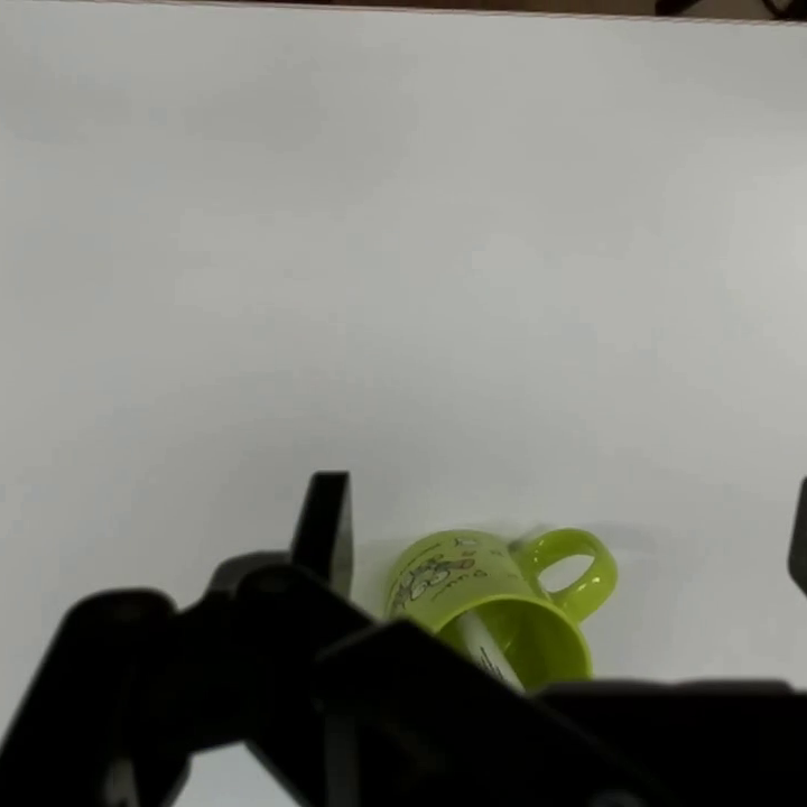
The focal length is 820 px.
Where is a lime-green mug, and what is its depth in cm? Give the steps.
Position in the image: (460, 573)
Edges: (395, 568), (585, 618)
Span in pixels = √((585 - 395)² + (618 - 568)²) = 196 px
Real span ≈ 10.1 cm
Depth = focal length × real span / span in pixels = 820 × 10.1 / 196 = 42.3 cm
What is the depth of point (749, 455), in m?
0.48
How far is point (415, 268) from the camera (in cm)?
42.4
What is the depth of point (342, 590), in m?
0.14
